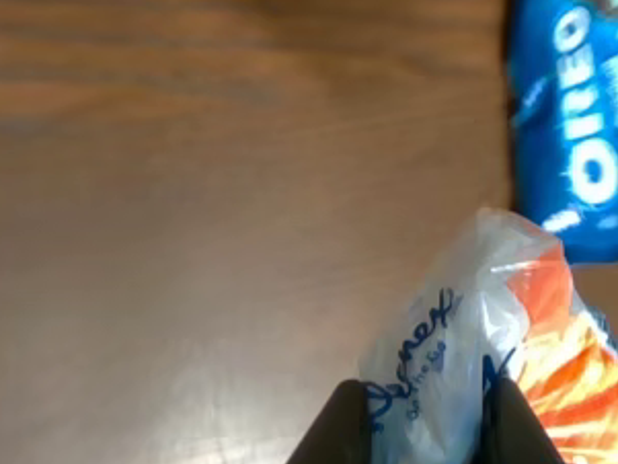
Between the surface at (x=183, y=222) and the surface at (x=95, y=208), what's the distance?
Answer:
It comes to 1.3 inches.
Give the depth of the surface at (x=128, y=189) relative to the camera.
Answer:
10.5 inches.
Depth of the surface at (x=99, y=91) from the viewer?
Answer:
About 10.2 inches.
I want to know how far the surface at (x=183, y=222) is from the camera.
Answer:
10.8 inches, roughly.
Need to know the nearer one: the surface at (x=95, y=208) or the surface at (x=590, y=280).
Answer:
That's the surface at (x=95, y=208).
How far away from the viewer does the surface at (x=454, y=99) sit?
Answer:
It's roughly 11.5 inches from the lens.
